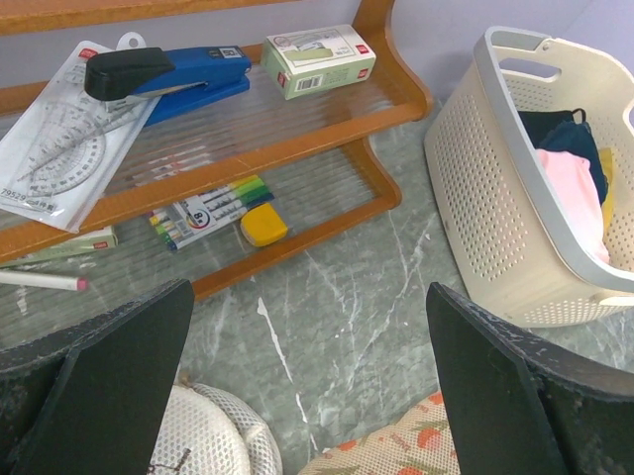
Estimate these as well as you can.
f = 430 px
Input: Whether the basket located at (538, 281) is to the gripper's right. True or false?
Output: True.
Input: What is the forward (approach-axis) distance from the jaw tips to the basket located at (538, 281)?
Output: 17.8cm.
